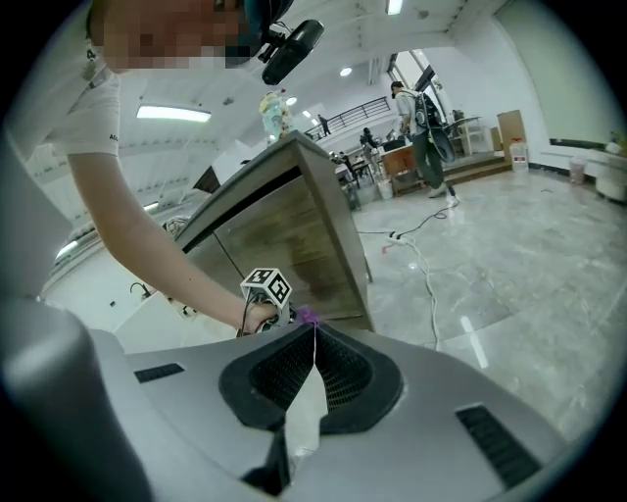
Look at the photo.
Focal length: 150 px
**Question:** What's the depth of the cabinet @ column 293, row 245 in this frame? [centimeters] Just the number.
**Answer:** 38.9

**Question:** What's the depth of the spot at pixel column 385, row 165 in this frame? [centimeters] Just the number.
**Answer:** 213.2

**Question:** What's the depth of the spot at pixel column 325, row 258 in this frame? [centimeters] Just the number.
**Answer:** 38.1

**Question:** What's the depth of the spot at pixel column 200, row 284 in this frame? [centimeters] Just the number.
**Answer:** 21.4

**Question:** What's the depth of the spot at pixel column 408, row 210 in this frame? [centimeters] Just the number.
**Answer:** 160.6

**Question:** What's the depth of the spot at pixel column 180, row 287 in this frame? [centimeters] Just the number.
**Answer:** 18.9

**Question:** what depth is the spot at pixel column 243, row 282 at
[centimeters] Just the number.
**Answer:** 29.8

